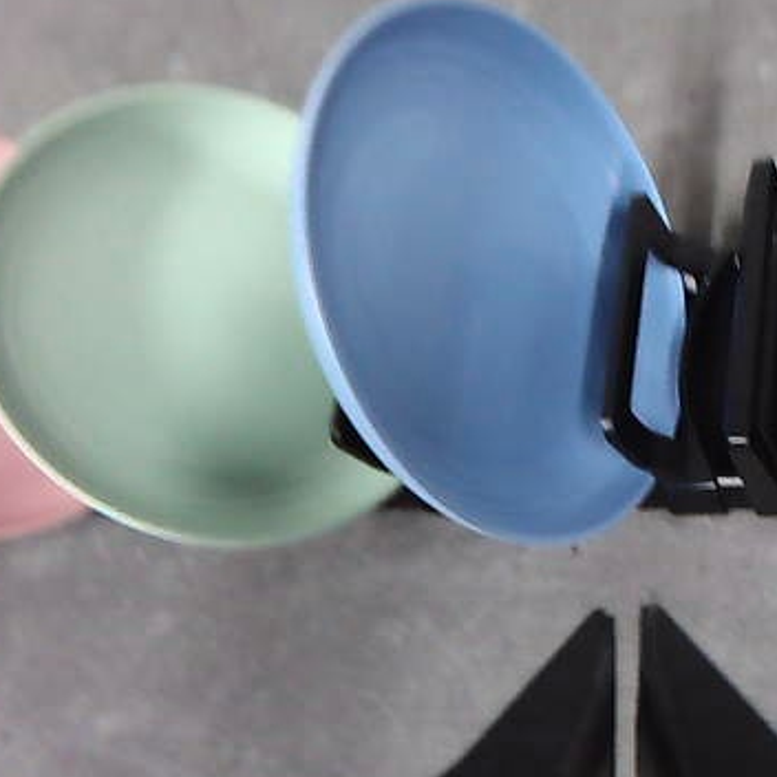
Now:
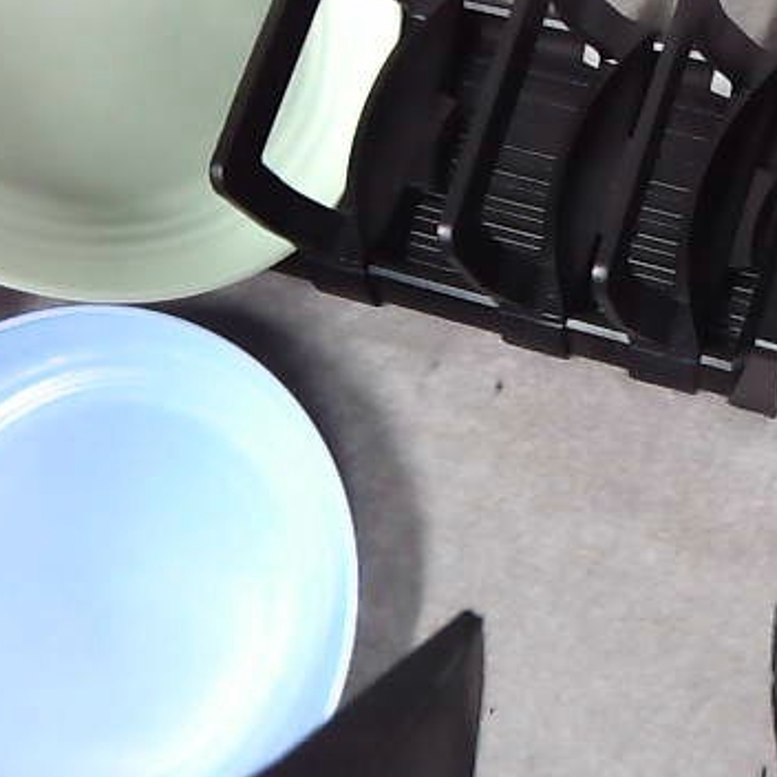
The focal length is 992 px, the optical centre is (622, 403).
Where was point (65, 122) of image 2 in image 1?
[234, 428]
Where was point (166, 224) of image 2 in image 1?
[311, 482]
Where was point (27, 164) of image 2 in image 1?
[212, 461]
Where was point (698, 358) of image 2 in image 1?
[715, 479]
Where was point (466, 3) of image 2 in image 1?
hidden
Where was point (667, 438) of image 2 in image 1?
[714, 554]
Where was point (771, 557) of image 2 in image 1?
out of view
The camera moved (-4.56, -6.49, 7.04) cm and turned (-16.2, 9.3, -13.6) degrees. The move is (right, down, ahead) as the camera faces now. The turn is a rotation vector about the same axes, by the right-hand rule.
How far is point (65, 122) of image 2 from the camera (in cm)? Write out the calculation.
Match in image 1: (234, 428)
Lens distortion: small
Without the rotation = (234, 428) rotated by (16.2, -9.3, 13.6) degrees = (51, 6)
Disparity in y = 6 - 122 = -116 px
Pixels from centre = 6 - 403 = -397 px
Depth = (focal length × move down - pixels from centre × move ahead) / disparity = (992 × (-6.49) - (-397) × 7.04) / (-116) = (-6438.08 - (-2794.88)) / (-116) = -3643.2 / (-116) = 31.4 cm
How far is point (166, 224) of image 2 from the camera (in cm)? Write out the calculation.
Match in image 1: (311, 482)
Lens distortion: small
Without the rotation = (311, 482) rotated by (16.2, -9.3, 13.6) degrees = (135, 91)
Disparity in y = 91 - 224 = -133 px
Pixels from centre = 91 - 403 = -312 px
Depth = (focal length × move down - pixels from centre × move ahead) / disparity = (992 × (-6.49) - (-312) × 7.04) / (-133) = (-6438.08 - (-2196.48)) / (-133) = -4241.6 / (-133) = 31.9 cm
